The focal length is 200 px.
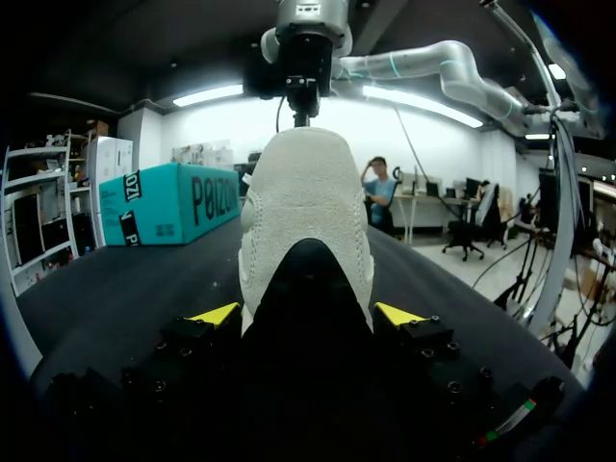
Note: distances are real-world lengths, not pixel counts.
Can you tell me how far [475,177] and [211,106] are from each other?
5.648 metres

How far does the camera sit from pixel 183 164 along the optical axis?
317 mm

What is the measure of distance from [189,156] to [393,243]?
147.43 inches

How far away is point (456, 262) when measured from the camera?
6.816 ft

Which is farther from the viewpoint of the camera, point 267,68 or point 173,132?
point 173,132

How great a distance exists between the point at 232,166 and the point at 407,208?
2913 millimetres

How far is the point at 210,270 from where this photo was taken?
228mm

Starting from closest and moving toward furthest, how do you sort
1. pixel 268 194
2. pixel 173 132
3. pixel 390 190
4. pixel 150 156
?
pixel 268 194, pixel 390 190, pixel 150 156, pixel 173 132

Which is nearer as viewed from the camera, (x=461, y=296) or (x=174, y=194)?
(x=461, y=296)

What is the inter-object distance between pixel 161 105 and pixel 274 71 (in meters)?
4.190

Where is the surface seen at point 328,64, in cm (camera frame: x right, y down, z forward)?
(2.4, -20.1, 17.5)

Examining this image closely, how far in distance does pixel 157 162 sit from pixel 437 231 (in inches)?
221.89

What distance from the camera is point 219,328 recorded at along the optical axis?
7.6 centimetres

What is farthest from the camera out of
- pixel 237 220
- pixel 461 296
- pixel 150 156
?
pixel 150 156

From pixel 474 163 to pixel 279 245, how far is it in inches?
202.81

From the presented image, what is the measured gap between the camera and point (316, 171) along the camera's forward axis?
0.079 metres

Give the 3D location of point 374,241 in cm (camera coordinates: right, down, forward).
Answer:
(12.1, 0.9, 35.8)

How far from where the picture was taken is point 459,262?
2076 millimetres

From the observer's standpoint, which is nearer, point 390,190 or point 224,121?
point 390,190

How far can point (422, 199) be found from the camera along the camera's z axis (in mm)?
2837

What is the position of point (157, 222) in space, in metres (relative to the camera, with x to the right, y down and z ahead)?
(-0.296, -0.026, 0.318)

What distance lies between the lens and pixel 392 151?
314.8cm

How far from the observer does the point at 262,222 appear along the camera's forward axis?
0.079 metres
